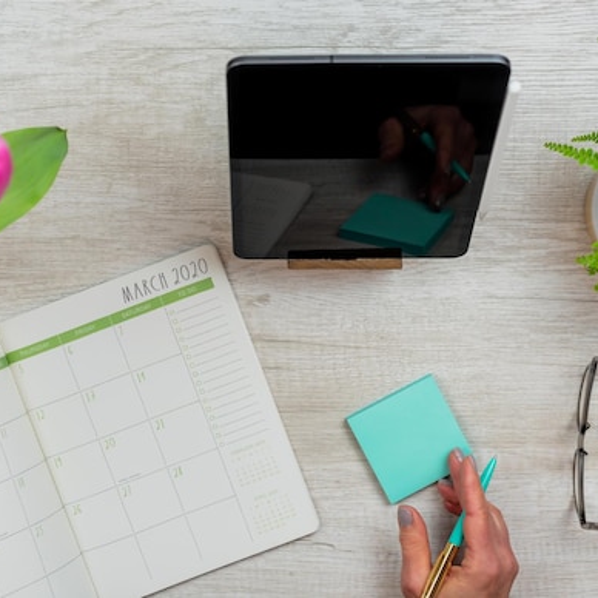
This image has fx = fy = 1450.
Question: What depth would a depth sensor at the camera report for the green tulip leaf at (x=20, y=191)? Report lengths in cm. Reply in plain English.
Answer: 98.0 centimeters.

Question: So is the black tablet at (x=359, y=153) further from the camera than 60 centimeters, would you say? True or false?
Answer: true

Question: What's the camera depth reading for the teal sticky note at (x=409, y=438)? Report lengths in cm. Reply in plain English.
Answer: Roughly 120.3 centimeters from the viewpoint.

